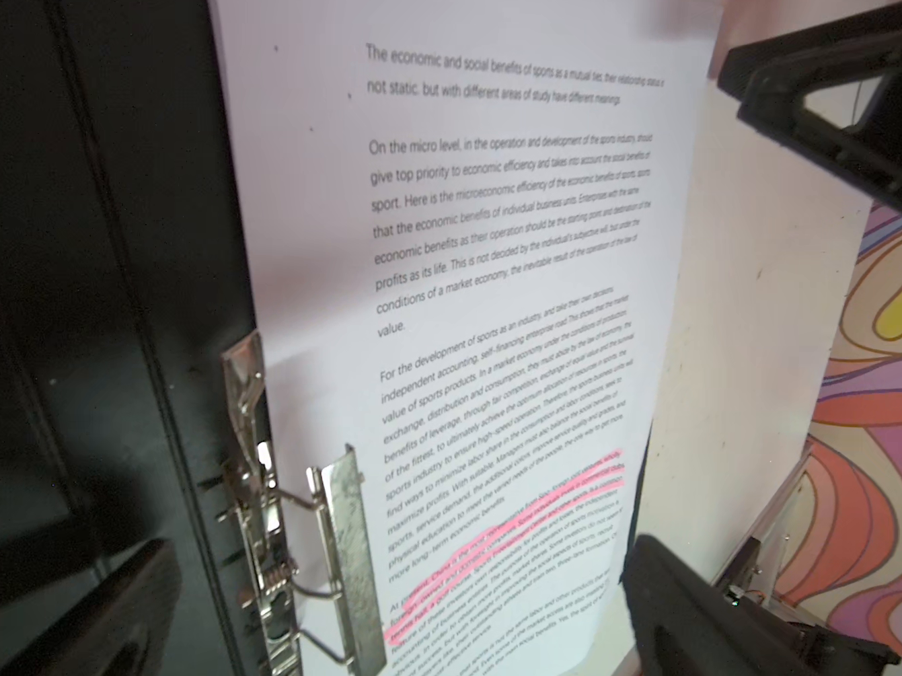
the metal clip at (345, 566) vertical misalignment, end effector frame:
0.03 metres down
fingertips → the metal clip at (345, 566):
0.05 metres
